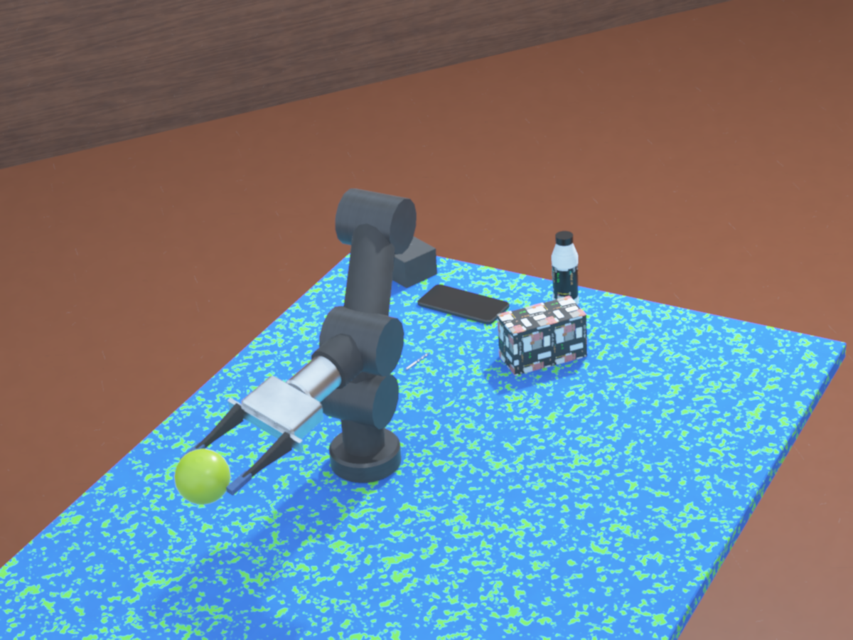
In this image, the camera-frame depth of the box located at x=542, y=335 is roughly 9 feet.
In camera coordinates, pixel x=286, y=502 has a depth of 8 feet.
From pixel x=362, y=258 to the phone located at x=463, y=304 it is 2 feet.
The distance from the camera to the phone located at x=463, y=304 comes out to 10 feet.
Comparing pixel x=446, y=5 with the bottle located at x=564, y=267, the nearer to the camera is the bottle located at x=564, y=267.
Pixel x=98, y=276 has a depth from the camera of 15 feet.
